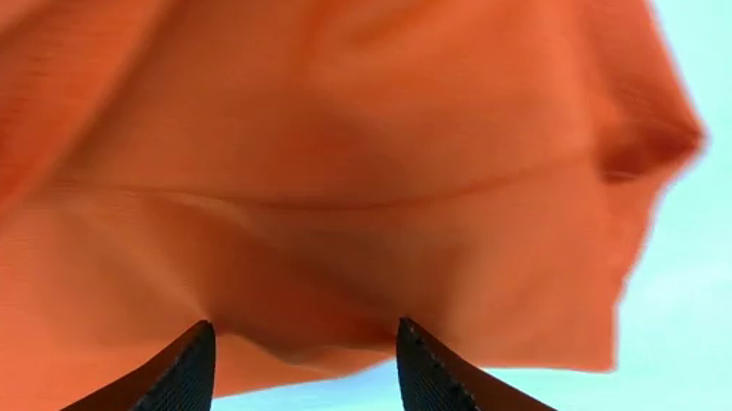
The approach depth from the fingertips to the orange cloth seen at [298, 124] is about 24 millimetres.
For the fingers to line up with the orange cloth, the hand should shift 2 millimetres left.
